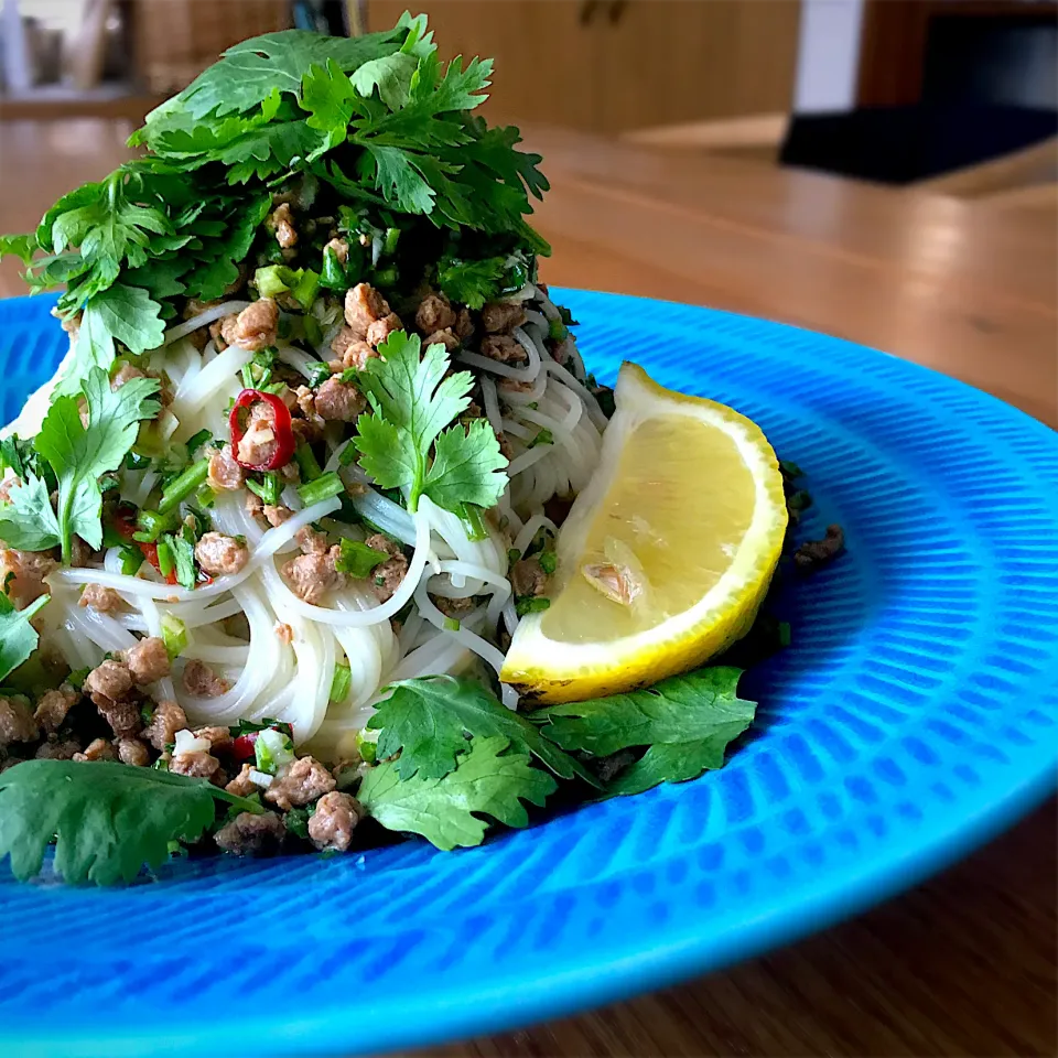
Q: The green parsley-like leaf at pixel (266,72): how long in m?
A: 0.055 meters
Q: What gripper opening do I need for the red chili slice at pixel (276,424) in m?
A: 0.012 meters
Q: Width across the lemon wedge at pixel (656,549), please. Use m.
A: 0.041 meters
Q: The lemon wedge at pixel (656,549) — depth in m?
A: 0.340 meters
